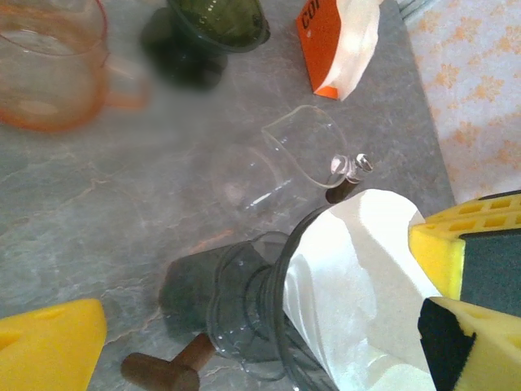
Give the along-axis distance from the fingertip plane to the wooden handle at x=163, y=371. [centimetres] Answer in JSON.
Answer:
{"result_cm": 5.5}
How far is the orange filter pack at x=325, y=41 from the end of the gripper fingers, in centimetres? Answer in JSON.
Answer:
{"result_cm": 42.6}
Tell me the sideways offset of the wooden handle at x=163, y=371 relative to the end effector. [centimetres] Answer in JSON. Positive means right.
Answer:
{"right_cm": -5.7}
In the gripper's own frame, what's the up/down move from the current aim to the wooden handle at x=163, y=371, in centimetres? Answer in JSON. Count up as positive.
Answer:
{"up_cm": -10.4}
